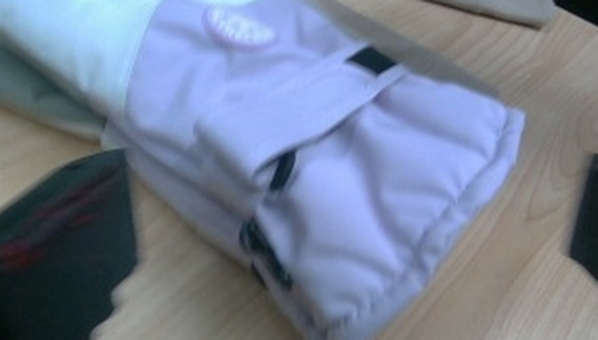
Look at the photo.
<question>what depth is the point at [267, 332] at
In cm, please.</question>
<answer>17.7 cm.</answer>
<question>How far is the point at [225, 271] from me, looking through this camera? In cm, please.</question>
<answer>19.1 cm.</answer>
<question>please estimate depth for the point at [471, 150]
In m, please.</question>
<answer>0.147 m.</answer>
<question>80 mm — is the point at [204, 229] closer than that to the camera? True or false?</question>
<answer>False.</answer>
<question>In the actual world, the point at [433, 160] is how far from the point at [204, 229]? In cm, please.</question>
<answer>9.5 cm.</answer>
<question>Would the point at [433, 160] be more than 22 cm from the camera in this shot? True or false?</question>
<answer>False.</answer>
